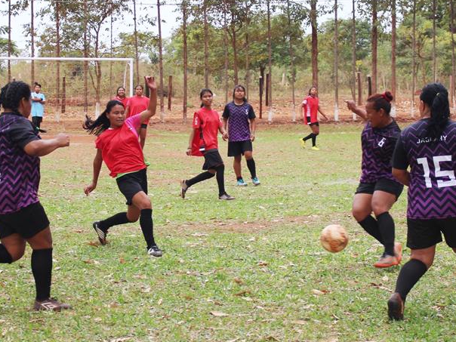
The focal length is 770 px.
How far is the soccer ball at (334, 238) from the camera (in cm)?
693.0
